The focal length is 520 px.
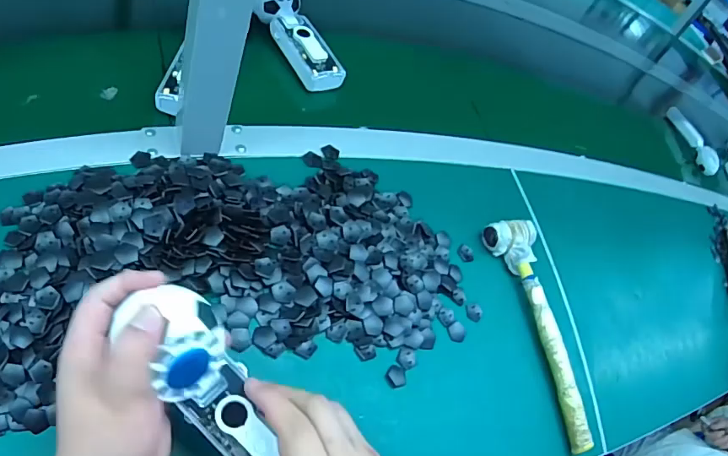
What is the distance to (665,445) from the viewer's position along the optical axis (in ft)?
3.202

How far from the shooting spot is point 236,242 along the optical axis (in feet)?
1.352

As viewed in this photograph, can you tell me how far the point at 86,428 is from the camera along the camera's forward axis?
21.5 centimetres

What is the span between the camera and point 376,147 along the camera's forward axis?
56.2cm

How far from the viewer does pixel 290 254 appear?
1.431 ft

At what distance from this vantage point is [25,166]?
38.6 centimetres

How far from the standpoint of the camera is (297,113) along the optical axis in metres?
0.591

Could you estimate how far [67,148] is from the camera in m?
0.416

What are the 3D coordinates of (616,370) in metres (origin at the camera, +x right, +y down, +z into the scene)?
(0.317, 0.144, 0.560)

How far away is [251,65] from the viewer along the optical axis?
58.9 centimetres
